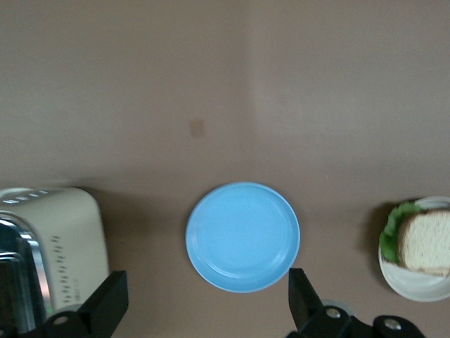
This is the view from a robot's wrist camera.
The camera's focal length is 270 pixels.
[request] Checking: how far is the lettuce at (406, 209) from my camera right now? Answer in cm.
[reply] 47.6 centimeters
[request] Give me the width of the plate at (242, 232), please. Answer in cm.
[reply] 19.9 centimeters
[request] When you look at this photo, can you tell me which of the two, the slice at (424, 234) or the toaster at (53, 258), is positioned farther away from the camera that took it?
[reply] The slice
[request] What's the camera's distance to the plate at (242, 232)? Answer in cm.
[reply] 49.0 centimeters
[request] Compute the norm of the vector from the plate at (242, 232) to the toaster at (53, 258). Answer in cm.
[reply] 28.9 centimeters
